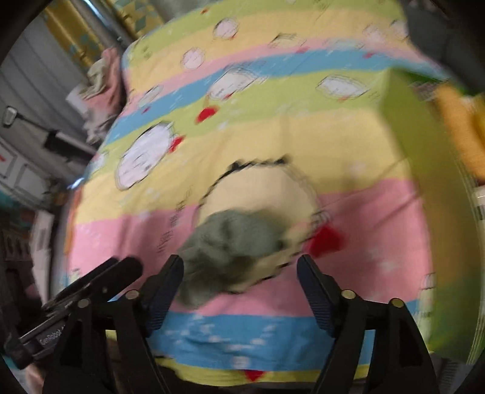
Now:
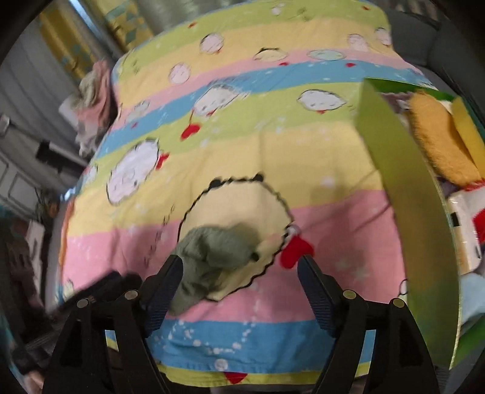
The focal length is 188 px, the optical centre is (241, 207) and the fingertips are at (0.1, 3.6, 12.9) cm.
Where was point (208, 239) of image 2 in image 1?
[230, 225]
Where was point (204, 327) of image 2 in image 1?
[223, 322]
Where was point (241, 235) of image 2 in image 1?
[266, 221]
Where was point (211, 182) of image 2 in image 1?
[232, 164]
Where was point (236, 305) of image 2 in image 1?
[259, 297]
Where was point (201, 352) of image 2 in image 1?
[219, 349]
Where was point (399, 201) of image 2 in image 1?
[429, 191]
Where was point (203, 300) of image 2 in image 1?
[224, 292]
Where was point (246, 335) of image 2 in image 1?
[268, 330]
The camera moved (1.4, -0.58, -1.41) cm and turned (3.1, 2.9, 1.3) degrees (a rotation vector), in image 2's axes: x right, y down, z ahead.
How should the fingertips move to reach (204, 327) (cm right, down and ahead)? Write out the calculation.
In image 1: (223, 322)
Lens distortion: too large to triangulate
Depth: about 14.5 cm
Right of the camera: about -3.4 cm
Down from the camera: about 11.1 cm
From the fingertips = (right, down, depth) - fingertips = (-3.4, 11.1, 14.5) - (0.1, 3.6, 12.9) = (-3.5, 7.5, 1.6) cm
Between the fingers? no
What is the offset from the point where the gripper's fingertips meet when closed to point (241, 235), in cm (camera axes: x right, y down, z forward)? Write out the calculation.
In image 1: (266, 221)
Lens distortion: small
Corrected for the turn = (266, 221) rotated by (-3.1, -2.9, -1.3) degrees = (257, 231)
Parallax in x = 257 - 241 = 16 px
Pixels from centre = 257 - 241 = 16 px
Depth = (focal length * move right - pixels from centre * move ahead) / parallax = (188 * 1.4 - 16 * (-1.41)) / 16 = (263.2 - (-22.56)) / 16 = 285.76 / 16 = 17.9 cm
Right of the camera = (x - centre x) * depth / focal length = (241 - 241) * 17.9 / 188 = 0.0 cm
Down from the camera = (y - centre y) * depth / focal length = (235 - 207) * 17.9 / 188 = 2.7 cm
From the fingertips = (right, down, depth) - fingertips = (0.0, 2.7, 17.9) - (0.1, 3.6, 12.9) = (-0.1, -0.9, 5.0) cm
Between the fingers? no
